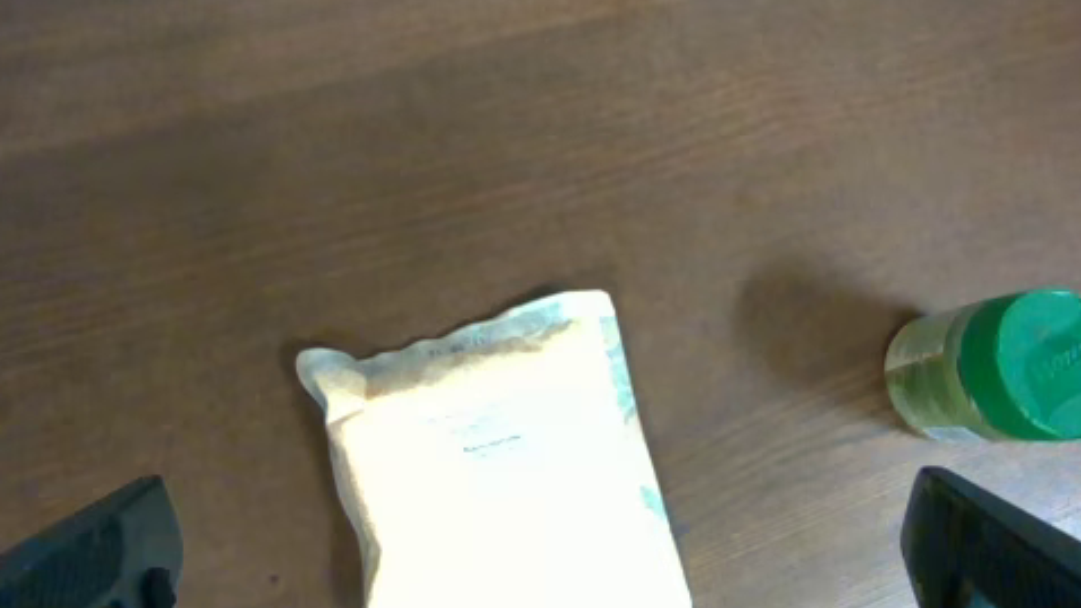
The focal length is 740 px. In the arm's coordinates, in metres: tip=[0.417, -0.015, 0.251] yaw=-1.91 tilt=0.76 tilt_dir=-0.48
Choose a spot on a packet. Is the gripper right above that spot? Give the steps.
Packet: pixel (487, 441)
Where the gripper would land: (470, 487)
Gap right in the image ≈ 0.006 m
Gap up in the image ≈ 0.019 m
Image right, in the arm's axes = (cos(yaw), sin(yaw)) = (cos(-1.91), sin(-1.91)) = (-0.333, -0.943)
Image up, in the arm's axes = (-sin(yaw), cos(yaw)) = (0.943, -0.333)
Move = gap right × image right + gap up × image up = 0.006 × (-0.333, -0.943) + 0.019 × (0.943, -0.333) = (0.016, -0.012) m
Target = tip + move = (0.417, -0.015) + (0.016, -0.012) = (0.433, -0.027) m
Distance to move = √(0.016² + (-0.012)²) = 0.02000 m
Lined up (within 0.02 m)? 0.02000 ≥ 0.02, so no
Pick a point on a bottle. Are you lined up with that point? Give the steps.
Bottle: pixel (1009, 367)
Where the gripper would land: (470, 487)
Gap right in the image ≈ 0.221 m
Gap up in the image ≈ 0.048 m
Image right, in the arm's axes = (cos(yaw), sin(yaw)) = (cos(-1.91), sin(-1.91)) = (-0.333, -0.943)
Image up, in the arm's axes = (-sin(yaw), cos(yaw)) = (0.943, -0.333)
Move = gap right × image right + gap up × image up = 0.221 × (-0.333, -0.943) + 0.048 × (0.943, -0.333) = (-0.028, -0.224) m
Target = tip + move = (0.417, -0.015) + (-0.028, -0.224) = (0.389, -0.239) m
Distance to move = √((-0.028)² + (-0.224)²) = 0.226 m
Lined up (within 0.02 m)? 0.226 ≥ 0.02, so no
